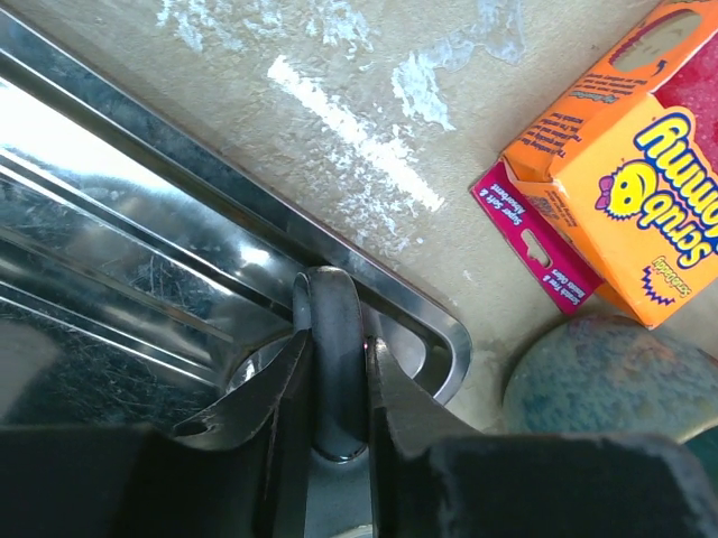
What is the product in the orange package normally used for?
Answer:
It is used for scrubbing dishes and other surfaces clean.
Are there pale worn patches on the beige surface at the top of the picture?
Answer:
Yes, there are.
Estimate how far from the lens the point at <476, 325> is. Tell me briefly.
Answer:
Maybe 226 mm.
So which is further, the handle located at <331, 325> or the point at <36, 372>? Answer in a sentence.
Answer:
The point at <36, 372> sits farther back.
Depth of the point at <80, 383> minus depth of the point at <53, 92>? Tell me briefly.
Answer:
About 45 mm.
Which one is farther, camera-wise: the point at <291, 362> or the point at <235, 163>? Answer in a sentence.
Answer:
The point at <235, 163> lies farther out.
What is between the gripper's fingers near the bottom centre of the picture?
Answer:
A dark curved handle
